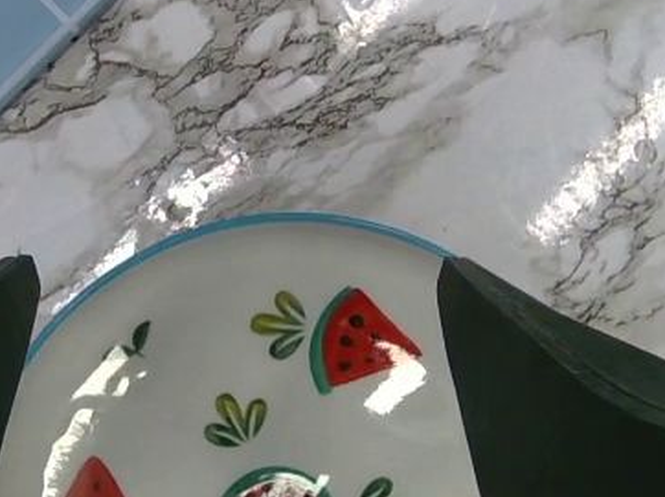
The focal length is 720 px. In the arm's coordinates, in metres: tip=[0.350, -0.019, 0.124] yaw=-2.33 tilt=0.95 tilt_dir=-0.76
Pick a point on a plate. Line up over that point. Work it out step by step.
Plate: at (234, 442)
Where the gripper would land: (244, 263)
Gap right in the picture: about -0.003 m
Gap up in the picture: about -0.059 m
Picture right, in the arm's axes = (cos(yaw), sin(yaw)) = (cos(-2.33), sin(-2.33)) = (-0.688, -0.725)
Picture up, in the arm's axes = (-sin(yaw), cos(yaw)) = (0.725, -0.688)
Move = gap right * picture right + gap up * picture up = -0.003 * (-0.688, -0.725) + (-0.059) * (0.725, -0.688) = (-0.041, 0.043) m
New position = tip + move = (0.350, -0.019) + (-0.041, 0.043) = (0.309, 0.024) m
Length of the move = sqrt((-0.041)^2 + 0.043^2) = 0.059 m
Lined up before moving (within 0.02 m)? 0.059 >= 0.02, so no
